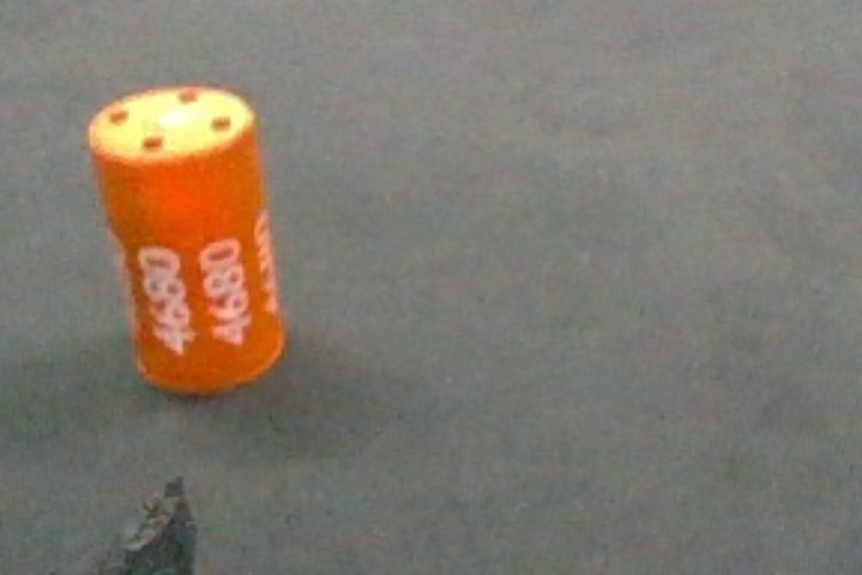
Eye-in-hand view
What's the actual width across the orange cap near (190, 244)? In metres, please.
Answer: 0.043 metres
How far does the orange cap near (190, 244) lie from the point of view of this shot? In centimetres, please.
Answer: 33.3 centimetres
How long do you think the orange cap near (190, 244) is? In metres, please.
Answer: 0.092 metres
